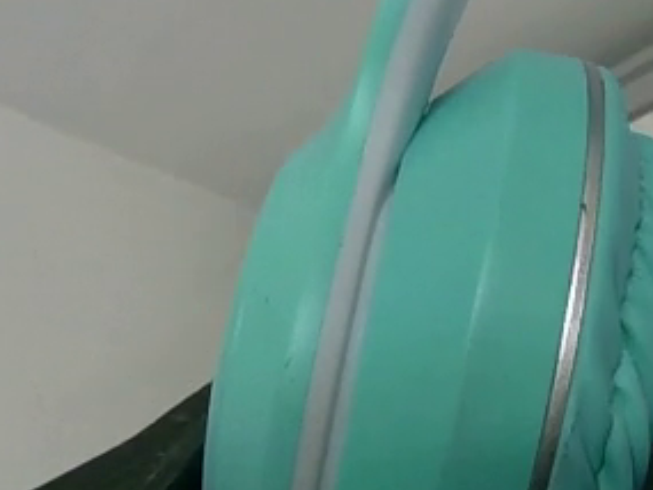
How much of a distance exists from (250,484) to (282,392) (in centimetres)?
1.1

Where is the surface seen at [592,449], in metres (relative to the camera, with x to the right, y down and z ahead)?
(0.026, 0.020, 0.086)

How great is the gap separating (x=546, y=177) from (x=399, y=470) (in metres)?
0.034

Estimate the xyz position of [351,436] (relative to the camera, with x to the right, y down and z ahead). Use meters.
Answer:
(0.003, 0.020, 0.092)

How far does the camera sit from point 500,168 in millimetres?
93

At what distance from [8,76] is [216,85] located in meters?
0.136

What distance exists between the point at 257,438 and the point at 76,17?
1.784 feet

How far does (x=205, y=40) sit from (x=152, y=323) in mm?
201

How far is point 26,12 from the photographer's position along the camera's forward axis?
589 mm

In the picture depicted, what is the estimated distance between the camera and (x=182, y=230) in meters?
0.709

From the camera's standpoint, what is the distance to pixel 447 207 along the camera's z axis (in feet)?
0.308

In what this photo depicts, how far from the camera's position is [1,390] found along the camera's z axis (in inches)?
22.00

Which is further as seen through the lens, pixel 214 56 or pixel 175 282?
pixel 175 282

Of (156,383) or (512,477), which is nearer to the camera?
(512,477)

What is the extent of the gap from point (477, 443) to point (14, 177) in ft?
1.934

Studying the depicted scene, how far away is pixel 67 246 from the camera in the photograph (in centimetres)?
63.4

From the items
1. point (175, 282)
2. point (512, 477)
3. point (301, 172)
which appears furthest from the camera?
point (175, 282)

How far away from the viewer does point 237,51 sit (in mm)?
616

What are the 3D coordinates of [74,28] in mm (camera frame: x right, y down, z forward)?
(-159, -137, 600)

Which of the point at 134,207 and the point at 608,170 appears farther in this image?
the point at 134,207

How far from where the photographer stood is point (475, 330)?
0.282 feet

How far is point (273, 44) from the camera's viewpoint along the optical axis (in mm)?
611

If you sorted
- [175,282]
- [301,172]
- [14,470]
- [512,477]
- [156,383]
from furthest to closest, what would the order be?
[175,282] → [156,383] → [14,470] → [301,172] → [512,477]
